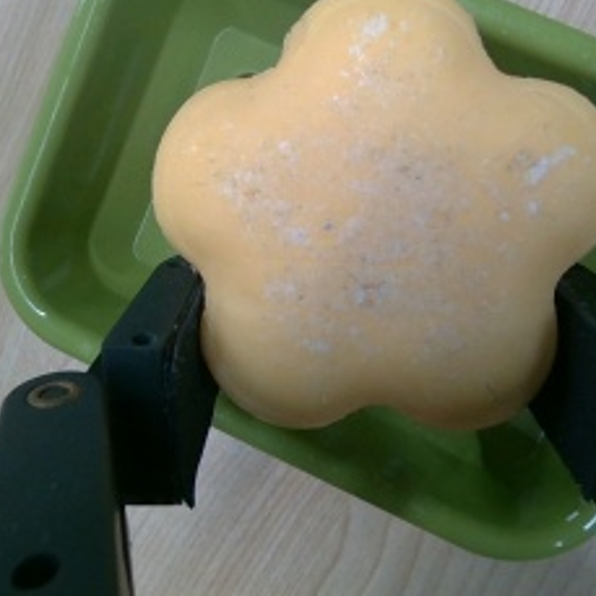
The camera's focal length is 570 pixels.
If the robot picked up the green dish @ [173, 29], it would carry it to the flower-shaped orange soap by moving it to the right in the frame.
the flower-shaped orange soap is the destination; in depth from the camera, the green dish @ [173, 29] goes closer
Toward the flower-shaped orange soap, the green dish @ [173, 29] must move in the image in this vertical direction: down.
